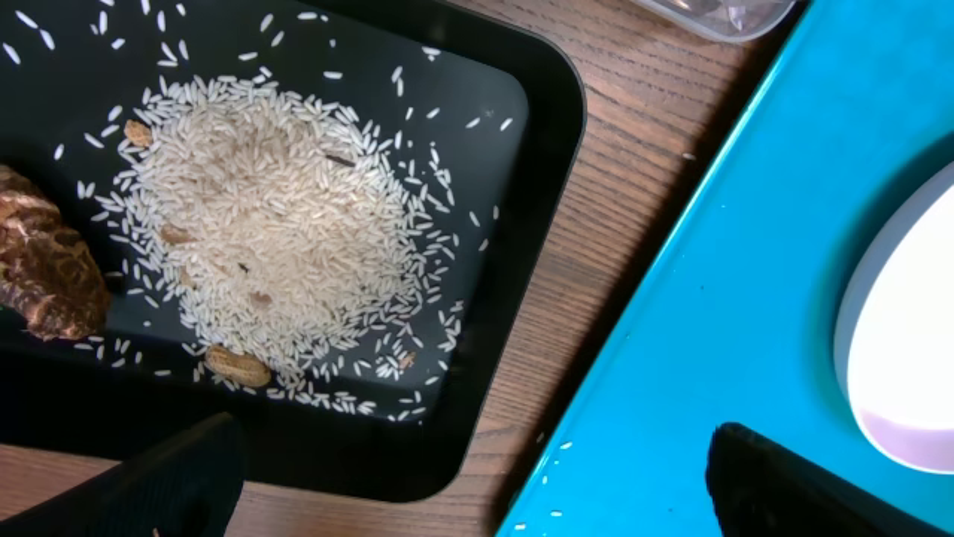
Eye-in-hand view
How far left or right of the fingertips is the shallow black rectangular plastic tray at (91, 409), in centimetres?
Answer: Left: 16.0 centimetres
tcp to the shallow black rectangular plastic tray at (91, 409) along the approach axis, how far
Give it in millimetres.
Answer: 82 millimetres
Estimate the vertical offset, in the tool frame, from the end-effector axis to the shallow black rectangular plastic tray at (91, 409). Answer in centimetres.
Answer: Down: 6.8 centimetres
